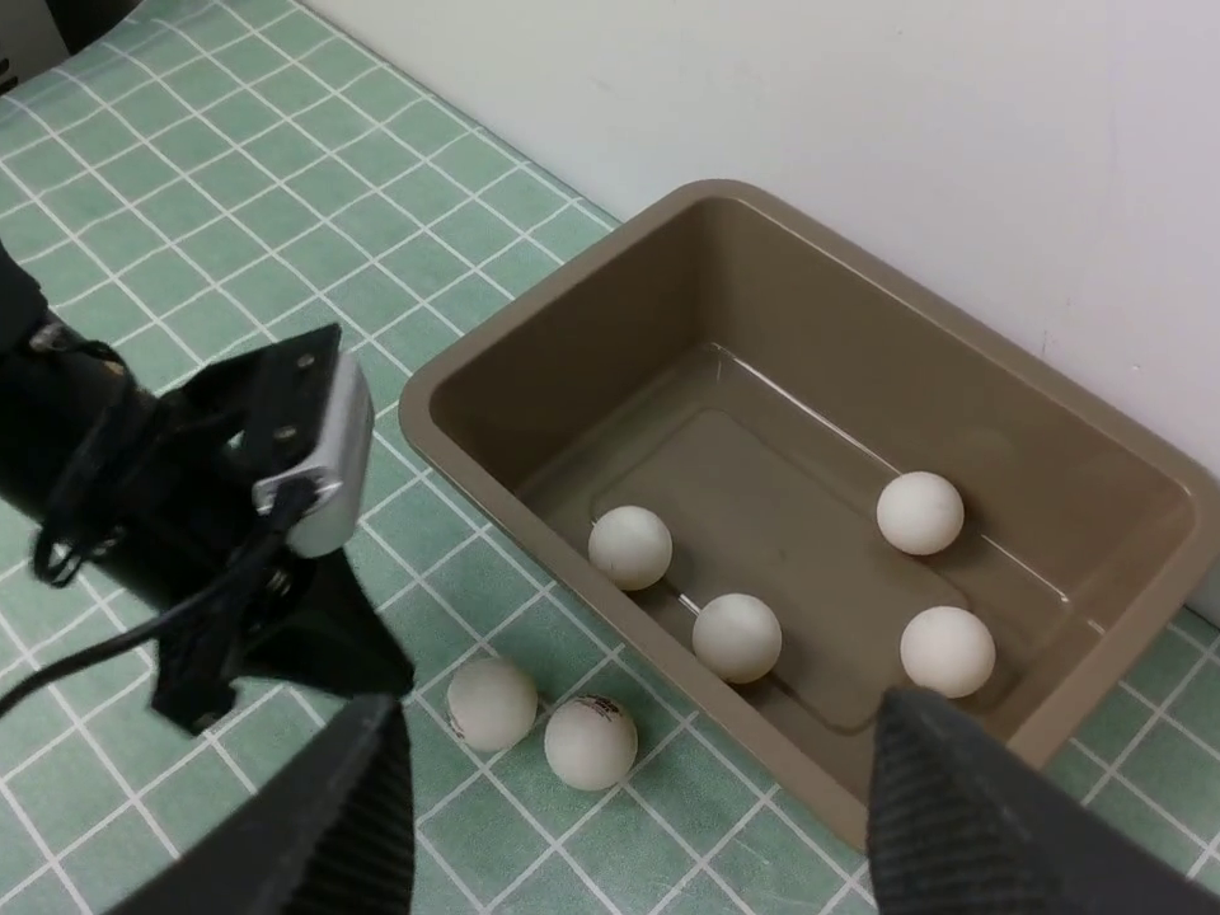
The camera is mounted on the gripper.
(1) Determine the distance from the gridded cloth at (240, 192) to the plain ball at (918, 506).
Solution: 18in
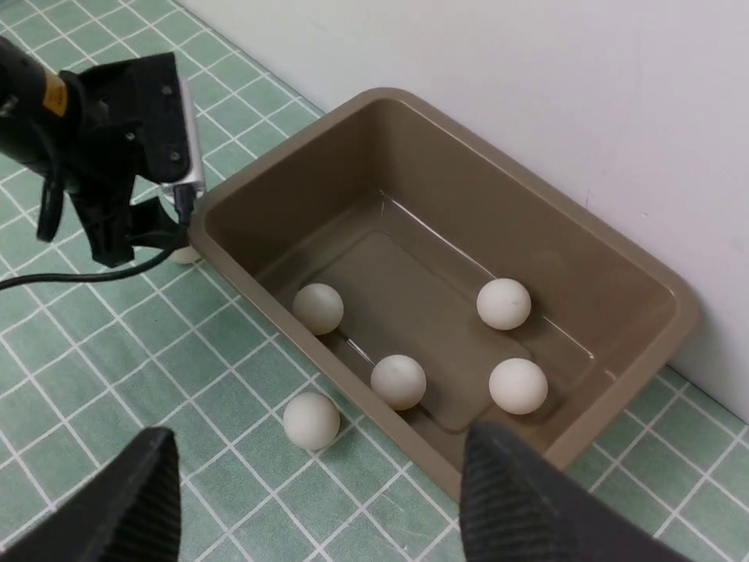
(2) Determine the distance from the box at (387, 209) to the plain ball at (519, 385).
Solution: 8in
